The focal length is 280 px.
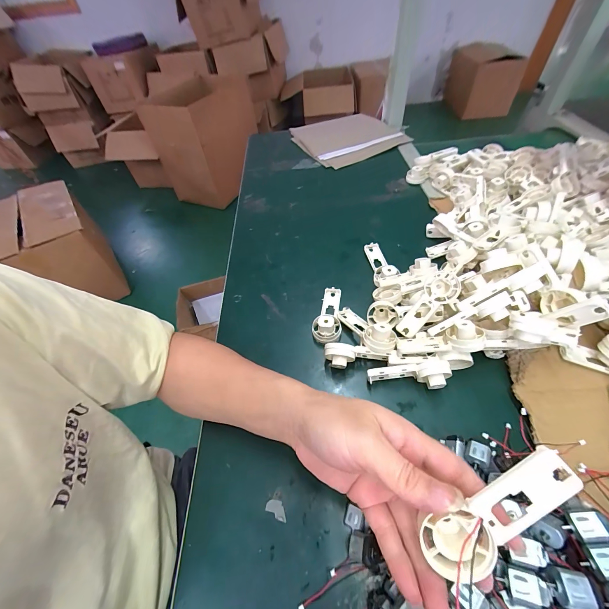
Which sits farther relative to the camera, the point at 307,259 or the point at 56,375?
the point at 307,259

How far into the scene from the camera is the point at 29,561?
18.9cm

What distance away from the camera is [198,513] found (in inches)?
10.93

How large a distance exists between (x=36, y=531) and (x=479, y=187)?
683 mm

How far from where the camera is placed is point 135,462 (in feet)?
1.01

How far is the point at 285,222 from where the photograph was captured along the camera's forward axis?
0.57 m

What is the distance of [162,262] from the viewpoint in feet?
6.09

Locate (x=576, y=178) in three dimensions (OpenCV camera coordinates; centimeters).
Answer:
(44.0, -20.4, 45.0)

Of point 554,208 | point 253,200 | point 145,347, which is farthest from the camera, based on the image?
point 253,200

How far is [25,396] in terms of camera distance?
19.5 cm

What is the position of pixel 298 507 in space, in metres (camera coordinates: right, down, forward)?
(-0.006, 0.199, 0.273)

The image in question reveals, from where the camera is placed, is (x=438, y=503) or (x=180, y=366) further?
(x=180, y=366)

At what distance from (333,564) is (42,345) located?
301mm

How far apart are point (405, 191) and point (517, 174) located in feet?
0.65

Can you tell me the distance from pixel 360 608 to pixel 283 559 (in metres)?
0.07

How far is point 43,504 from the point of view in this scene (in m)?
0.19

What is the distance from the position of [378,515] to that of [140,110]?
8.268ft

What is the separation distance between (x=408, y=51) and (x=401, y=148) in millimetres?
218

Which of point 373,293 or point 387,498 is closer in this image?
point 387,498

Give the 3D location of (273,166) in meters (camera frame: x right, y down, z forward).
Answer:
(-0.081, -0.356, 0.717)

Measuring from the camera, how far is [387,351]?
1.096 ft

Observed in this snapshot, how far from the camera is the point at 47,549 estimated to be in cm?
20.1

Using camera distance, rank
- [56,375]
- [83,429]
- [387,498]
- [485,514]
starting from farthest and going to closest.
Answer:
[83,429], [56,375], [387,498], [485,514]
